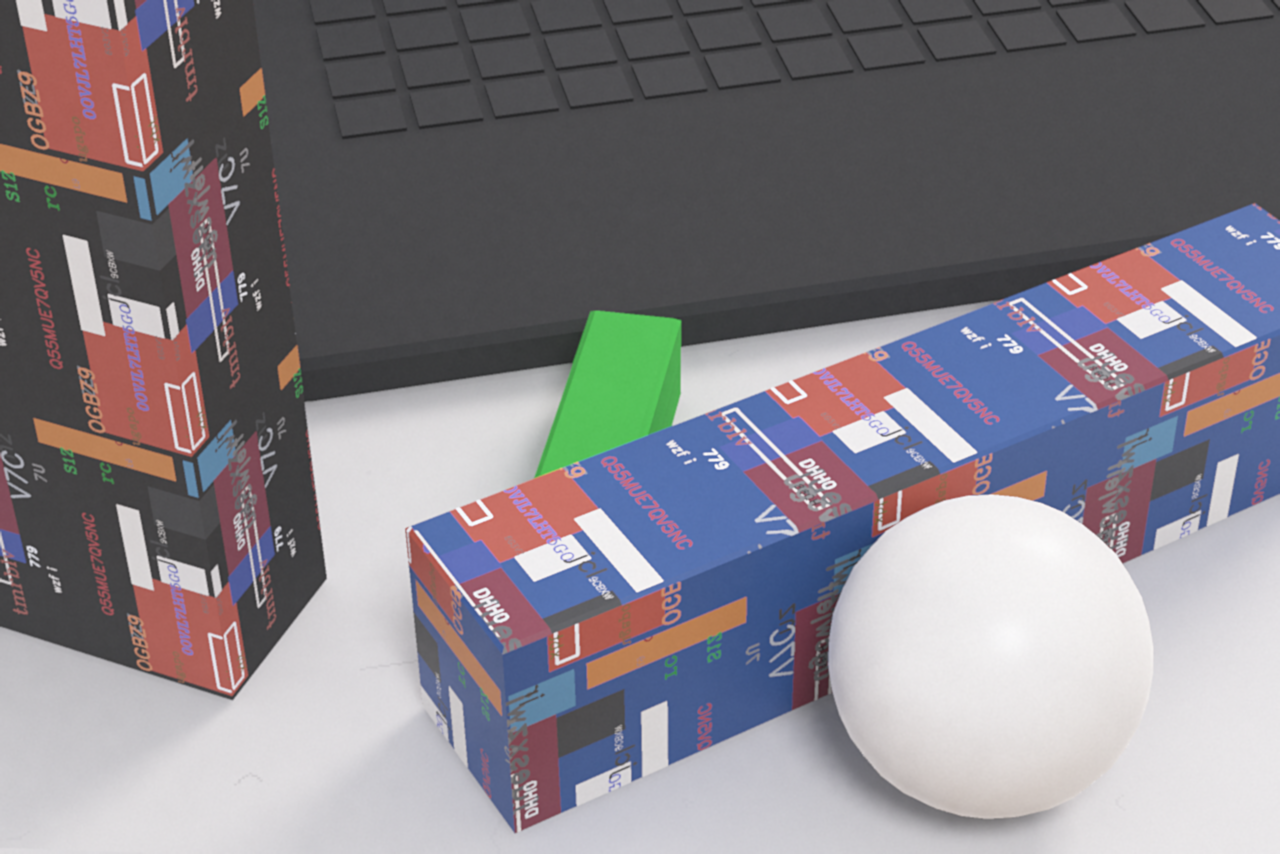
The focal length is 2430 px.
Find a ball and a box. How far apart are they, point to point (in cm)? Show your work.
Ball: pixel (990, 656), depth ≈ 40.2 cm
Box: pixel (793, 483), depth ≈ 43.9 cm
Offset in the image plane ≈ 4.1 cm
Depth offset = 43.9 − 40.2 = 3.7 cm
Total distance = √(offset in the image plane² + depth offset²) = √(4.1² + 3.7²) = 5.5 cm
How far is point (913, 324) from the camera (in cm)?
55.3
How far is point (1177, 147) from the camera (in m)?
0.587
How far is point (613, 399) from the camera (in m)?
0.497
